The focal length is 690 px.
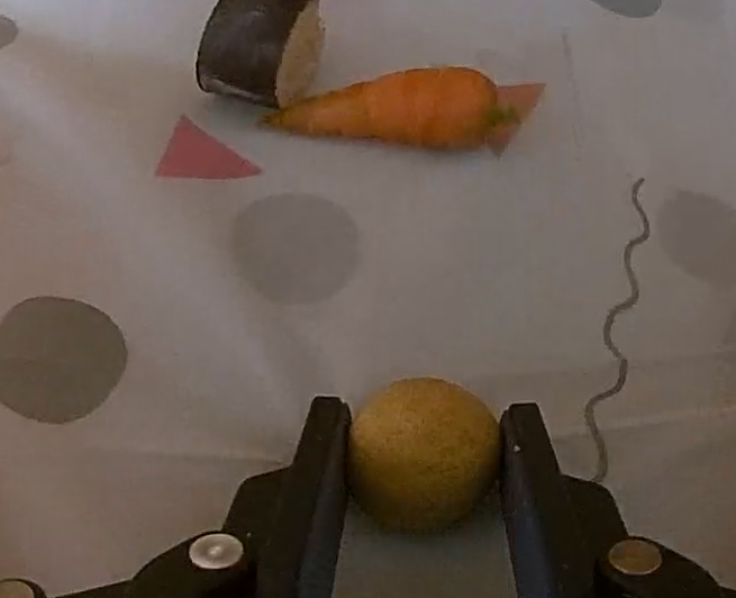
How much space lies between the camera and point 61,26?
0.186 meters

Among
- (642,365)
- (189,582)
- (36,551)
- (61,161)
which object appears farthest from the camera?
(61,161)

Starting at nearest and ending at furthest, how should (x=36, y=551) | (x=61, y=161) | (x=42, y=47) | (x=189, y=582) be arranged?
1. (x=189, y=582)
2. (x=36, y=551)
3. (x=61, y=161)
4. (x=42, y=47)

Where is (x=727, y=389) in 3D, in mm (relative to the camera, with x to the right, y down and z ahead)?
(76, 21, 133)

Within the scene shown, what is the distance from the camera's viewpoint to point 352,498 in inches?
4.61

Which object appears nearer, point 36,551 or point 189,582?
point 189,582

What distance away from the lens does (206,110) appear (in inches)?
6.77

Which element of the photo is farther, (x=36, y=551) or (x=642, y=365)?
(x=642, y=365)

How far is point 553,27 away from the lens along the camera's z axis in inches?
8.06

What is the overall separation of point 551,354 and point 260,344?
5.8 cm

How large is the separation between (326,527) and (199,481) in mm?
33

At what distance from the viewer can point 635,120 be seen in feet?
0.600

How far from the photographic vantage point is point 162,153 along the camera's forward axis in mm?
163

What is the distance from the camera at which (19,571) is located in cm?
10.6

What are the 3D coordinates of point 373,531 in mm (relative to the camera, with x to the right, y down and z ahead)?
(1, 40, 114)

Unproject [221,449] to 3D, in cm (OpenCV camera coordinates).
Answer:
(-2.7, 2.7, 12.2)

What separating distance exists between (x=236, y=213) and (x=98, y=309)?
0.038 m

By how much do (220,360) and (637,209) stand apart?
10.6cm

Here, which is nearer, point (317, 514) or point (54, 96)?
point (317, 514)

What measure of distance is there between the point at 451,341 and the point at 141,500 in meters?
0.067

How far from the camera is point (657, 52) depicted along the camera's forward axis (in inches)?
7.92

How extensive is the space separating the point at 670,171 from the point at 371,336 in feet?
0.319

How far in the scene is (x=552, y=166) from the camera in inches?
6.71
